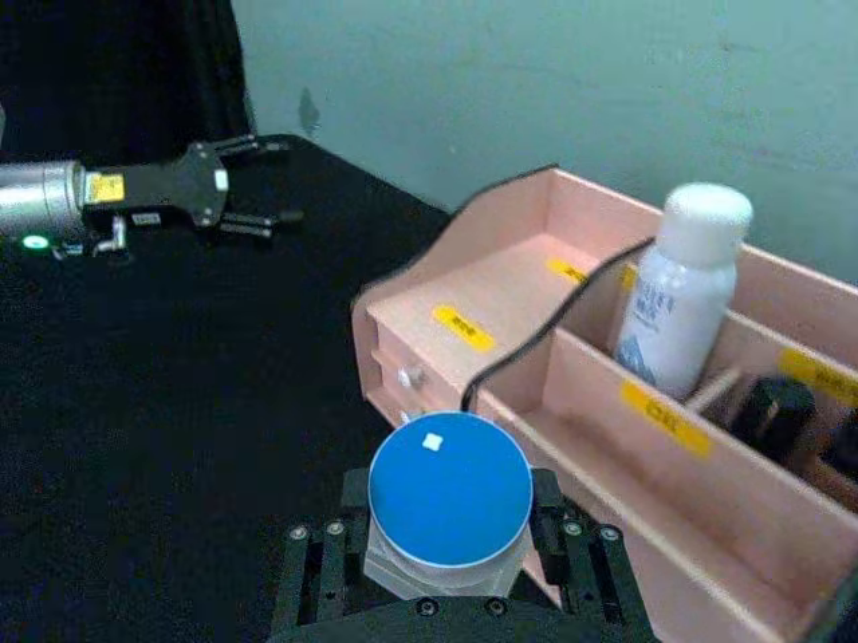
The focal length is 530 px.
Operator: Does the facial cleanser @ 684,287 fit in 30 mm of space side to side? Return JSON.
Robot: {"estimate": false}
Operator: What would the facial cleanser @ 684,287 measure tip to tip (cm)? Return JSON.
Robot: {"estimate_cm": 10.0}
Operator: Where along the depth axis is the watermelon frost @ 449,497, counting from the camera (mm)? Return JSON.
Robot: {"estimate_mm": 146}
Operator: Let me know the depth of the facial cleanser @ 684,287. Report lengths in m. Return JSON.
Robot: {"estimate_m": 0.239}
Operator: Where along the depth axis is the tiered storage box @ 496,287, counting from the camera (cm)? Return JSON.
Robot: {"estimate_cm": 37.0}
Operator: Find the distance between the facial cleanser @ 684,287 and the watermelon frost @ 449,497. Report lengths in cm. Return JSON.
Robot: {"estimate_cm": 15.8}
